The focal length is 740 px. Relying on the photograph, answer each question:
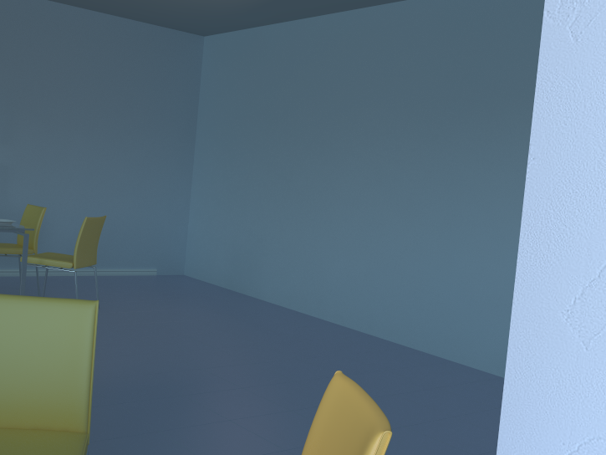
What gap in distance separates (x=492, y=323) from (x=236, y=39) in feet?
13.0

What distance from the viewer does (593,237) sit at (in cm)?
72

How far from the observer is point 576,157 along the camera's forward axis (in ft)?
2.41

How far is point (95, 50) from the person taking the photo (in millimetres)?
6896

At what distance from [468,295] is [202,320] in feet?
6.27

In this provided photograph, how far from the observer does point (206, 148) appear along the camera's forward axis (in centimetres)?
752

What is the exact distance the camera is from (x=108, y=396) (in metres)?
3.41

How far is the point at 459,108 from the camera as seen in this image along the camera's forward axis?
5020 millimetres

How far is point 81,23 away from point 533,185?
22.0ft

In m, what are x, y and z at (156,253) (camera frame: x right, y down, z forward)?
(-1.50, 0.26, 7.55)

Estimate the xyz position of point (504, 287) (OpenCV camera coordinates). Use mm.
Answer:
(1230, 365, 4590)

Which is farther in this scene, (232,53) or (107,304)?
(232,53)

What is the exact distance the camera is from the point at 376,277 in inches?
216

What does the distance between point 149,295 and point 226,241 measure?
1135 mm

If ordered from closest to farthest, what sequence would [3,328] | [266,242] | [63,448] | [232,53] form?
1. [63,448]
2. [3,328]
3. [266,242]
4. [232,53]

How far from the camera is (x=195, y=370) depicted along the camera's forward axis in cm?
400

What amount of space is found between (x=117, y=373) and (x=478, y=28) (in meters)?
3.22

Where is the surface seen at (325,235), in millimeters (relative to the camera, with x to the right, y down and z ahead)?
(180, 63, 5966)

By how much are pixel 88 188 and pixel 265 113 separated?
6.08 feet

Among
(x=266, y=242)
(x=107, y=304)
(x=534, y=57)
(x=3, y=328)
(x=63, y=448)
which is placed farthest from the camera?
(x=266, y=242)

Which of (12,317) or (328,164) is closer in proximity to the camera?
(12,317)

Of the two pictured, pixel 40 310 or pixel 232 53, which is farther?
pixel 232 53

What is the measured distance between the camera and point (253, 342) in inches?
191
